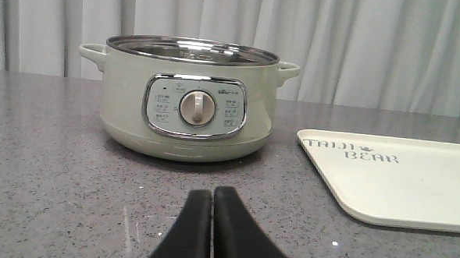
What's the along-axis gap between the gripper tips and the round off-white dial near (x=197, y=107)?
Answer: 29.2 centimeters
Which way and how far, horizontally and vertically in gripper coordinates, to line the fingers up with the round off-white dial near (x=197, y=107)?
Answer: left: 0.8 centimeters / down: 7.4 centimeters
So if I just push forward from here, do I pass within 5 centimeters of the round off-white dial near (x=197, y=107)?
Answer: no
